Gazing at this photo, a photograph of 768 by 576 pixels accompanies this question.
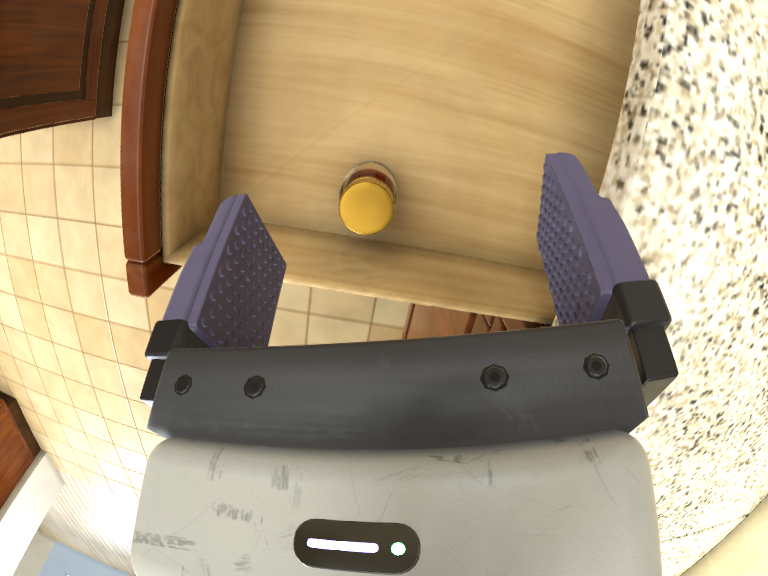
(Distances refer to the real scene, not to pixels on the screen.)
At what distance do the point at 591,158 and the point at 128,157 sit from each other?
1.280 feet

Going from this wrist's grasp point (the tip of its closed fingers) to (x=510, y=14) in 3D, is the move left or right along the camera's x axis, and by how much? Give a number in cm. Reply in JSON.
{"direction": "right", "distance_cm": 10.6}

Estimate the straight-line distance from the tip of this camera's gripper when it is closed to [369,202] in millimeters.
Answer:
144

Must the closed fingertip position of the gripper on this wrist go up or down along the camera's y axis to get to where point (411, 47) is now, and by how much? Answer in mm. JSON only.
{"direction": "up", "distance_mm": 181}

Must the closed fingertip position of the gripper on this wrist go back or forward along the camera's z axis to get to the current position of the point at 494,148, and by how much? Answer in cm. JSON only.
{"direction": "forward", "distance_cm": 20.2}

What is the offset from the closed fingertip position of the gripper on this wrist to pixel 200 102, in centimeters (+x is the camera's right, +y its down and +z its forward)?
(-14.7, -11.9, 13.0)

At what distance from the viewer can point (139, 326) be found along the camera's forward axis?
4.138ft

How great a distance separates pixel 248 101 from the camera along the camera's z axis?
31.2 centimetres

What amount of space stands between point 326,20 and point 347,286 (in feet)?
0.76

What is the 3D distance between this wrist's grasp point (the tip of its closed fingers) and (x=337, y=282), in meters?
0.16

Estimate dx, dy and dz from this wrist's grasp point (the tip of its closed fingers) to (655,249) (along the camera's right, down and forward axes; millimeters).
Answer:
(159, 2, 69)

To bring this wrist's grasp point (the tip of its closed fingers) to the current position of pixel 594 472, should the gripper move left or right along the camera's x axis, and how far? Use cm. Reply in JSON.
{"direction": "right", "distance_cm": 2.6}

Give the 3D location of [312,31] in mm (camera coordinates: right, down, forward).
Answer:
(-62, -221, 286)

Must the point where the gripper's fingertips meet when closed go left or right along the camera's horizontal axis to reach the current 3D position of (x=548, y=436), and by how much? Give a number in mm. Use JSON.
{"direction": "right", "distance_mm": 21}

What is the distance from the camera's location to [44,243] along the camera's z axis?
1110 millimetres

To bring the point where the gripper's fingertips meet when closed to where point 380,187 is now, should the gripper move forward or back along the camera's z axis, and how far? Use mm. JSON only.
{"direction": "forward", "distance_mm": 135}

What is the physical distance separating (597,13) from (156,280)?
0.45 meters

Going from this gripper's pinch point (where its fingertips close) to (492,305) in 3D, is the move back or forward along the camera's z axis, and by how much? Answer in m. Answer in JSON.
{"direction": "forward", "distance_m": 0.160}

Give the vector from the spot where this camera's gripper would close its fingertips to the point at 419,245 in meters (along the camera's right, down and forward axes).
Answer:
(0.029, -0.016, 0.244)

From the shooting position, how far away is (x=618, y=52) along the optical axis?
282 mm
